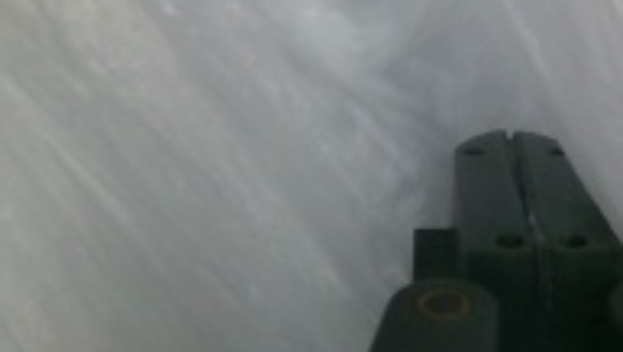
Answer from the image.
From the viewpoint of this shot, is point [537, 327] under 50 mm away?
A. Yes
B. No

B.

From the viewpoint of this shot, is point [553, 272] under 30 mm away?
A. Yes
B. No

B.

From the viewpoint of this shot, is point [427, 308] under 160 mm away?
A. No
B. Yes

B.

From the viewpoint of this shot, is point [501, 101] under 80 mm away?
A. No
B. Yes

A.

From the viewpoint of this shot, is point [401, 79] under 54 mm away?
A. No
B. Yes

A.

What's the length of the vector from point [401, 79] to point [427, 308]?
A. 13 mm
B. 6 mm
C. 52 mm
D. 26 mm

C.

